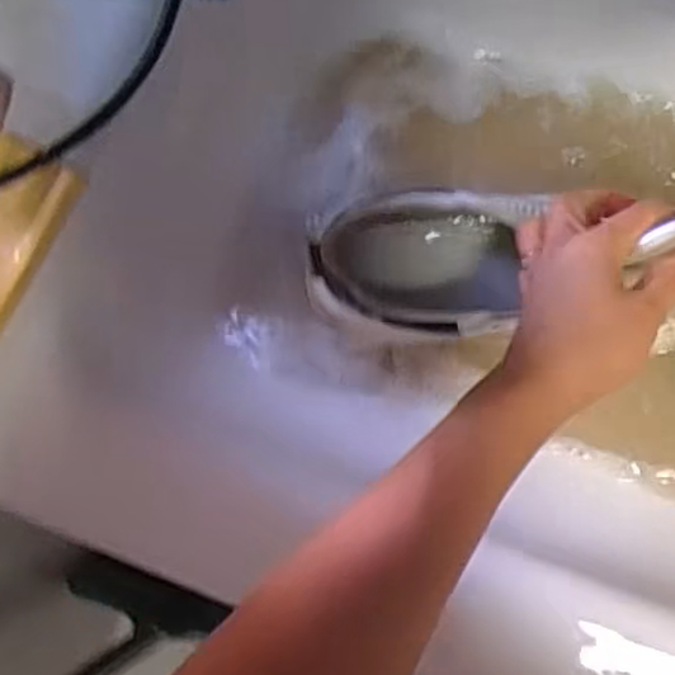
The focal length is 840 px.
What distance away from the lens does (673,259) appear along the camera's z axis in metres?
0.375

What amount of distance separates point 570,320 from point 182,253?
0.272 metres

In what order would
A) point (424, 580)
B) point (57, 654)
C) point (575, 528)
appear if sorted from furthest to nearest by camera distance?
point (57, 654) → point (575, 528) → point (424, 580)

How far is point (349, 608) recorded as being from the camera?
299 mm

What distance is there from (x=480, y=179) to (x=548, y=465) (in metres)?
0.188

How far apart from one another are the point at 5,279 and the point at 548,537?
0.347 m

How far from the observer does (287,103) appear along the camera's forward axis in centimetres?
54.0

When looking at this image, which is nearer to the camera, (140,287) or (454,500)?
(454,500)

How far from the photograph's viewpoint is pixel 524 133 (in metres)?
0.529

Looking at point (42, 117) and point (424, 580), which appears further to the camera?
point (42, 117)

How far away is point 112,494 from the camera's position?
0.526 meters

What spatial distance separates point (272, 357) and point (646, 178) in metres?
0.267

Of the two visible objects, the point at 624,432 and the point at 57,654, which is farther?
the point at 57,654

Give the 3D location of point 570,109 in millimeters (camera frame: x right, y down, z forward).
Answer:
(149, -145, 517)

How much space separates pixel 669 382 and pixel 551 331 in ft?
0.647

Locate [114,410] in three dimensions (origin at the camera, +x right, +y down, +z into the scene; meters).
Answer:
(-0.131, 0.044, 0.526)

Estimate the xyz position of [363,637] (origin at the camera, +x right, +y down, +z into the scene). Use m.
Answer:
(0.011, 0.107, 0.303)

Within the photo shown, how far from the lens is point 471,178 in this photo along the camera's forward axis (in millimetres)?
540

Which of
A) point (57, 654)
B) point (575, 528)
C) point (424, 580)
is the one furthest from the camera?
point (57, 654)

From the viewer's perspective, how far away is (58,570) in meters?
1.207

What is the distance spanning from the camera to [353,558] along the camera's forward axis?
0.304m

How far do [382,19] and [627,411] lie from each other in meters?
0.290

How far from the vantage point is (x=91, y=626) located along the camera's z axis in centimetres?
124.9
